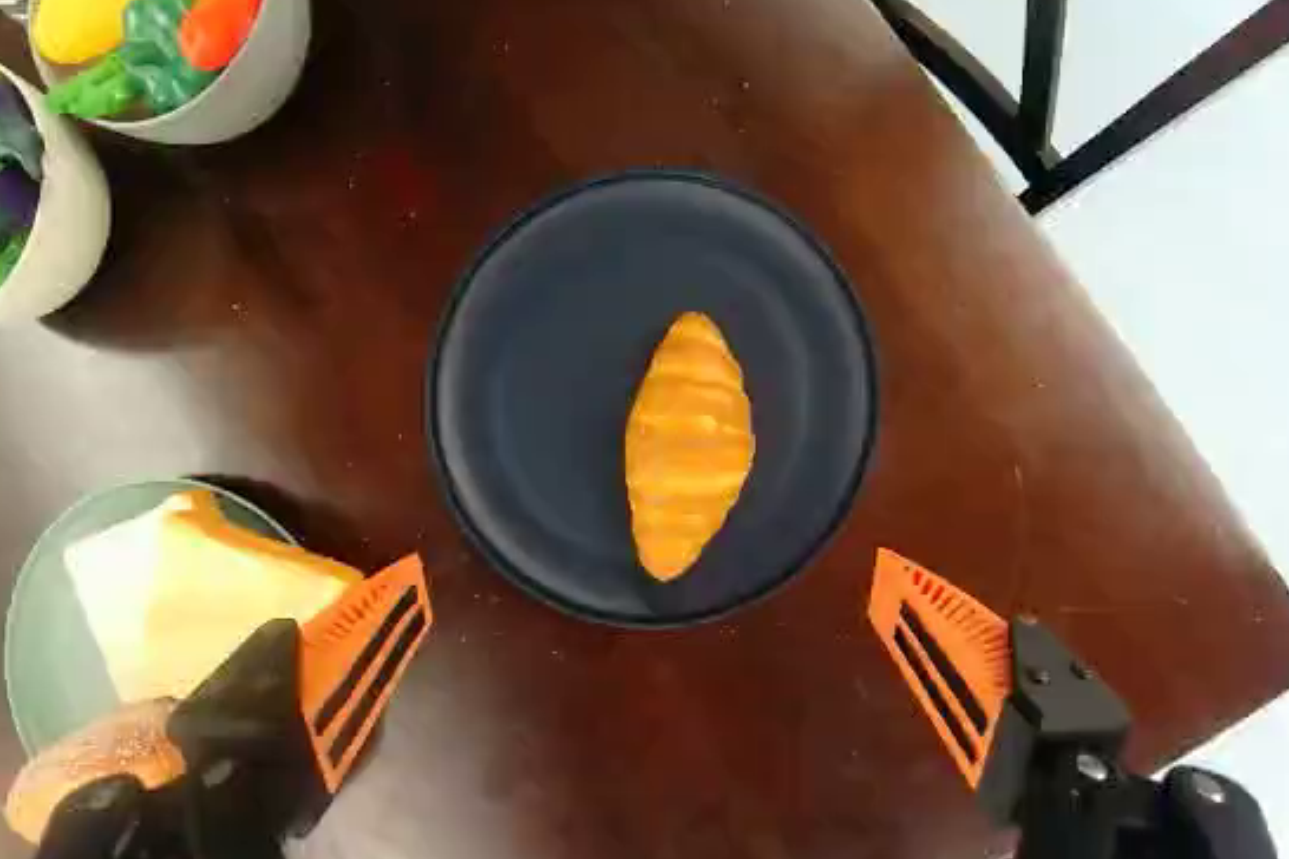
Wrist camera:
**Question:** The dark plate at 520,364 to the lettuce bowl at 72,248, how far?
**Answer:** Approx. 11.3 in

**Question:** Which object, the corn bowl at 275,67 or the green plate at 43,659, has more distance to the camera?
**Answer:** The green plate

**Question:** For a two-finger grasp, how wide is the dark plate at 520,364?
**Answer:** Approx. 10.1 in

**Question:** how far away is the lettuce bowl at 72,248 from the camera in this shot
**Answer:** Approx. 13.3 in

